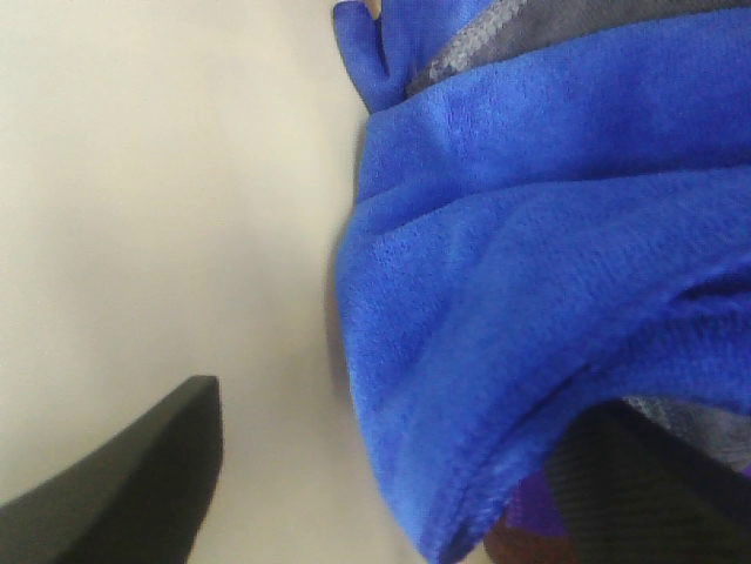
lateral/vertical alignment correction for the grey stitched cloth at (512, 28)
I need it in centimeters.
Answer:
4.6 cm right and 7.4 cm up.
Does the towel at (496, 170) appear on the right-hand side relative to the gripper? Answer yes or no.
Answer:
Yes.
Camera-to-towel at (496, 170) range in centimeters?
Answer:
18.4 cm.
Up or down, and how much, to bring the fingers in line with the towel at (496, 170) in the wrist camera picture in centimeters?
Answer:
3.3 cm up.
